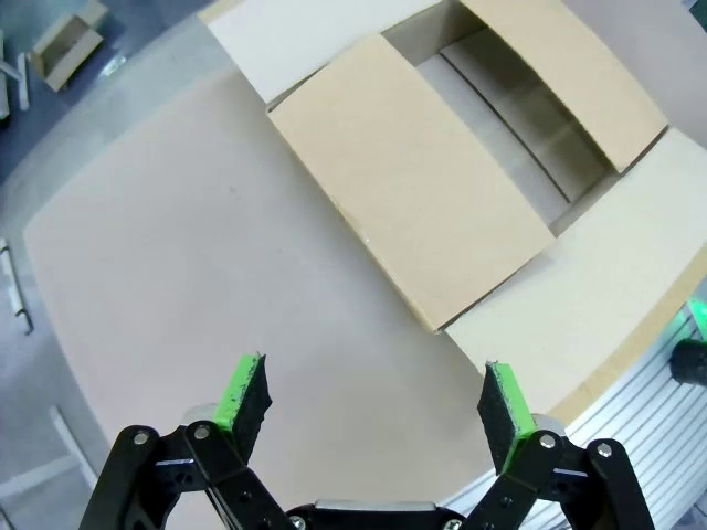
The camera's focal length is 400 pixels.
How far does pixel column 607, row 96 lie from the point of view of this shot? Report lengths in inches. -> around 12.6 inches
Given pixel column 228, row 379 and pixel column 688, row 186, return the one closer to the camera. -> pixel column 688, row 186
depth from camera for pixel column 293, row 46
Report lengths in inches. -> around 12.8 inches
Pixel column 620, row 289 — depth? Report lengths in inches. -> around 10.6 inches
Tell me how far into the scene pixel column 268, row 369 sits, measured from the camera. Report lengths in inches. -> around 16.4 inches
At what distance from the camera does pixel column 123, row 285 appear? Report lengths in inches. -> around 17.1 inches
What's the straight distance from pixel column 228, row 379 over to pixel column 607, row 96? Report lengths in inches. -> around 19.8 inches
